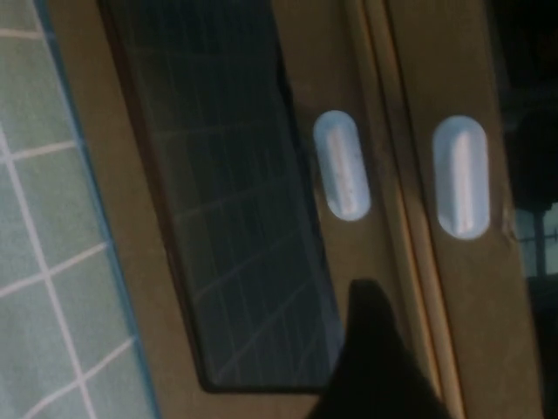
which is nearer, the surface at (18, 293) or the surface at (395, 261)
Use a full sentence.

Out of the surface at (18, 293) and the surface at (395, 261), closest to the camera is the surface at (395, 261).

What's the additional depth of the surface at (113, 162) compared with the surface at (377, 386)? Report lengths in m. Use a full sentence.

Along the optical axis, the surface at (113, 162) is offset behind the surface at (377, 386) by 0.162 meters.

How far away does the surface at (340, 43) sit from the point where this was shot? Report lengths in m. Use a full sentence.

The surface at (340, 43) sits 0.179 meters from the camera.

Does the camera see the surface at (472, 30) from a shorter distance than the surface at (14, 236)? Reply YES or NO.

YES

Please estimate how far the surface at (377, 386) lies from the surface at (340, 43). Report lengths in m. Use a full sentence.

The distance of the surface at (377, 386) from the surface at (340, 43) is about 0.134 meters.

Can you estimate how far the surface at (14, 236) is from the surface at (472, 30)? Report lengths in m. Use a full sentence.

Measured in 3D, the distance from the surface at (472, 30) to the surface at (14, 236) is 0.192 meters.

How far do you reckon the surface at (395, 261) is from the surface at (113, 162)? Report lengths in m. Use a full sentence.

From the surface at (395, 261) to the surface at (113, 162) it is 0.129 meters.

